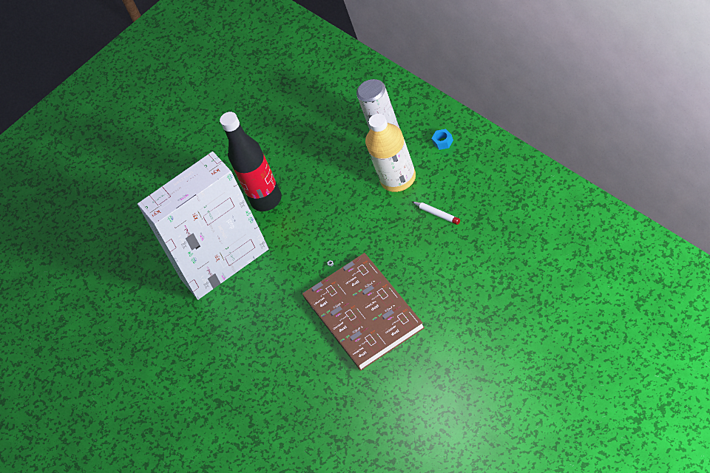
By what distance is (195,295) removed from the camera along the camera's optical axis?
114.80 inches

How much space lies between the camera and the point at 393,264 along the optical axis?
9.413 ft

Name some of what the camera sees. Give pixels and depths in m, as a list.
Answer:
- book (363, 311): 2.805 m

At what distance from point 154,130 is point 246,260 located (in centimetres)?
41.1

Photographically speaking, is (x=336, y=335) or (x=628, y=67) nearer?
(x=336, y=335)

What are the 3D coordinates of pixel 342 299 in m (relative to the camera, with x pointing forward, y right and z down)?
(2.830, -0.021, 0.109)

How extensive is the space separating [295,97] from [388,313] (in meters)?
0.572

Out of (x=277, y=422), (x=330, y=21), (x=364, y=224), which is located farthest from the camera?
(x=330, y=21)

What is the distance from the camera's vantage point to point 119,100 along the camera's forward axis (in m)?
3.274

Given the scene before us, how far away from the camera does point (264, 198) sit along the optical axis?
2.982m

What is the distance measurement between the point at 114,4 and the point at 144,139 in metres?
1.630

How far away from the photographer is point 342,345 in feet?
9.109

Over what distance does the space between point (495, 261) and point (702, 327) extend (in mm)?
377

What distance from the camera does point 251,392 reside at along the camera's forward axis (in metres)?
2.782

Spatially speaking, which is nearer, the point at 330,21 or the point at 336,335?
the point at 336,335

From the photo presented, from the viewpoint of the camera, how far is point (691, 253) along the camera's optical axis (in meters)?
2.731

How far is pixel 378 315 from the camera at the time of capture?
109.90 inches

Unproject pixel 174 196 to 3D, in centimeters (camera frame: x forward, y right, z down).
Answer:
(277.5, -30.4, -6.8)
